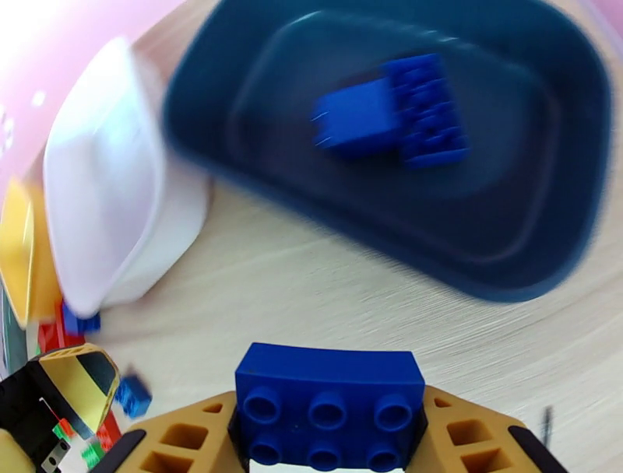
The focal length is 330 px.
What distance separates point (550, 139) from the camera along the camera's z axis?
15.2 cm

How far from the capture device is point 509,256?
0.160 metres

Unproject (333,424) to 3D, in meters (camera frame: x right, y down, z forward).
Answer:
(0.003, 0.043, 0.070)

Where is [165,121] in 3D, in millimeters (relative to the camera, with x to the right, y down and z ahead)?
(-94, -75, 171)

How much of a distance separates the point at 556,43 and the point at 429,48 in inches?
3.55

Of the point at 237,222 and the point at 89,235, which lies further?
the point at 89,235

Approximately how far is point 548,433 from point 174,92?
1.073 ft

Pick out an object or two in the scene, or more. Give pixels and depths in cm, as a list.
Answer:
- dark teal container [498, 265]: 16.0 cm
- blue lego brick [332, 404]: 6.9 cm

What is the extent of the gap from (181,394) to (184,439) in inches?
7.89

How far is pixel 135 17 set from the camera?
26.5cm

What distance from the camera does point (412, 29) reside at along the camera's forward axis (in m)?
0.180

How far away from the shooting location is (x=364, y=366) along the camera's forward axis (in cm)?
8.1

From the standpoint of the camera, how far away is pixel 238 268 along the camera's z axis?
0.722ft

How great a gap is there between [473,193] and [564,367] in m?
0.124

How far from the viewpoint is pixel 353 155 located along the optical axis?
187 millimetres

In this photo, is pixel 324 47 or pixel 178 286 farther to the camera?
pixel 178 286

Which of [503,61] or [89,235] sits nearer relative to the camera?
[503,61]

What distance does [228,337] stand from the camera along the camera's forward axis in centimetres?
22.0
